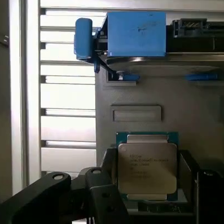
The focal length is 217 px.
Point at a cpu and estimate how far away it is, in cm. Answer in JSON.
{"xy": [147, 166], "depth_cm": 14.2}
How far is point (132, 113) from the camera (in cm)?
24.3
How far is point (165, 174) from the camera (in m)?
0.14
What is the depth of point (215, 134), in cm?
25.2
